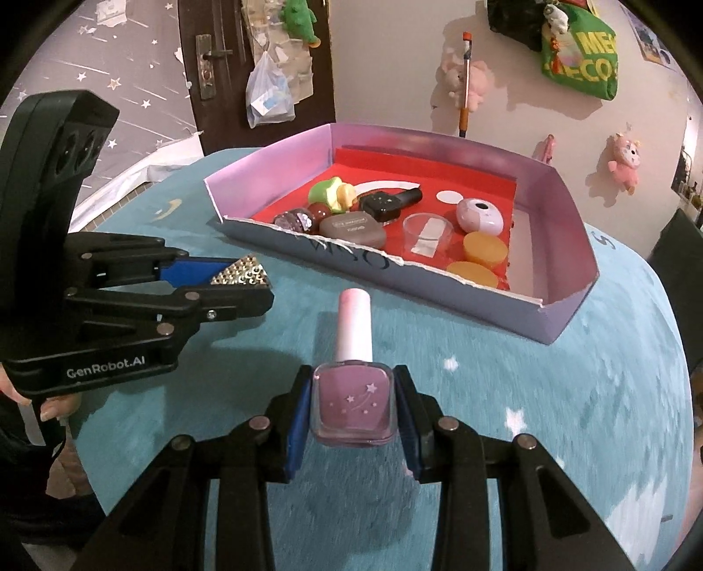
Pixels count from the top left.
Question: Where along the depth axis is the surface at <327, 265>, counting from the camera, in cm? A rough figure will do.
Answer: Estimated at 21 centimetres.

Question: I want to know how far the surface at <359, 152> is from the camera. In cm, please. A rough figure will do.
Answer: That's 33 centimetres.

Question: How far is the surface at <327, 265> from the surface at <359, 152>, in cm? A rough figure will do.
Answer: About 22 centimetres apart.

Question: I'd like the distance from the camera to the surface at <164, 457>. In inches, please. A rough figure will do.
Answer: 2 inches from the camera.

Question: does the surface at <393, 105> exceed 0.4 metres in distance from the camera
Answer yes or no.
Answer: Yes

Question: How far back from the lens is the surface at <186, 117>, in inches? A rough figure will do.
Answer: About 21 inches from the camera.

